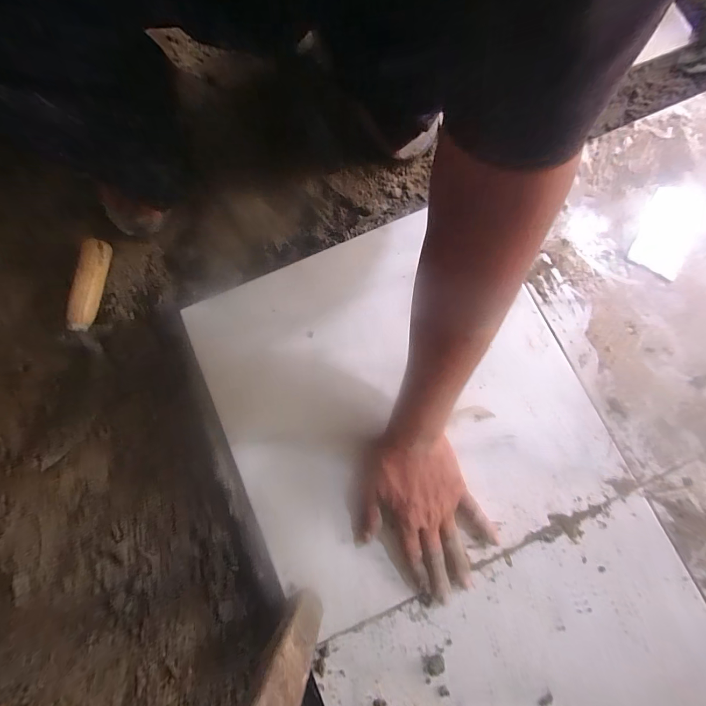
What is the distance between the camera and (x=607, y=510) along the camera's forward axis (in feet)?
1.223

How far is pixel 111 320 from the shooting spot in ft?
1.547

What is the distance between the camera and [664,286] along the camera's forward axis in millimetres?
425

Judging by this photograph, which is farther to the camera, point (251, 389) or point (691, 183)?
point (691, 183)

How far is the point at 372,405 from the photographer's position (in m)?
0.389

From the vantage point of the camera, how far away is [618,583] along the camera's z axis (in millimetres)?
360

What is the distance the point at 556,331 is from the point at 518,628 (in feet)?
1.058

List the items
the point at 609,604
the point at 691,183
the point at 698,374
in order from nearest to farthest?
the point at 609,604
the point at 698,374
the point at 691,183

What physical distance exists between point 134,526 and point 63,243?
1.396 ft

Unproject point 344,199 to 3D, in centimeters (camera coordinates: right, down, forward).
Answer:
(-1.3, -22.4, 50.5)

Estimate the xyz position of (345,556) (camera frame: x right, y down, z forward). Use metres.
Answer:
(-0.008, 0.219, 0.372)

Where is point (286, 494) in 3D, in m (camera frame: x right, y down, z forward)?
(-0.073, 0.157, 0.381)

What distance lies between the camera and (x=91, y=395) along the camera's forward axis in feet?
1.502

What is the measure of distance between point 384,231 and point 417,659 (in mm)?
475

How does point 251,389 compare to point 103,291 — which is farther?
point 103,291

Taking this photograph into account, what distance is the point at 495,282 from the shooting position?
0.735ft

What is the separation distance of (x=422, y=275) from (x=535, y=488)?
0.922 feet

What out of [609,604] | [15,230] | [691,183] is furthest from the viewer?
[15,230]

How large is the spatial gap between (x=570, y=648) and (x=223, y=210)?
65.7 centimetres

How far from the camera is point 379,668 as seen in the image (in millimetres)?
351

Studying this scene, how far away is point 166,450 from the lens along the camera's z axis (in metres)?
0.453

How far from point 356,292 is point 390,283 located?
0.043m

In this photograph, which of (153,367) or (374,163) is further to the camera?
(374,163)
